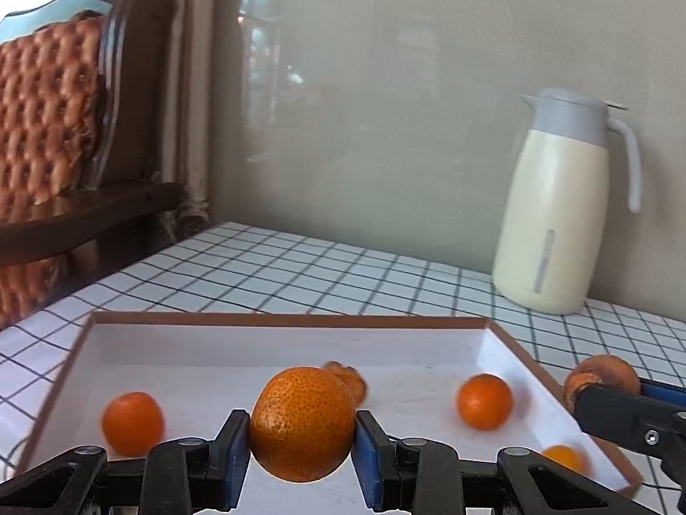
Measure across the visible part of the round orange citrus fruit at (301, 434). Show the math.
Physical size ≈ 3.6 cm
Edges: (298, 482), (306, 366)
Size in the image = √((306 - 298)² + (482 - 366)²) = 116 px
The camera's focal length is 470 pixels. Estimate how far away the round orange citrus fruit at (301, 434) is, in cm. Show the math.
Distance from the camera = focal length · physical size / size in the image = 470 · 3.6 / 116 = 14.6 cm
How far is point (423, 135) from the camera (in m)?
0.647
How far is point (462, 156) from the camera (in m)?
0.635
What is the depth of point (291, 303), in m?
0.496
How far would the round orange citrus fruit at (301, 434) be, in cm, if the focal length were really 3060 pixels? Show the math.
Distance from the camera = focal length · physical size / size in the image = 3060 · 3.6 / 116 = 95.0 cm
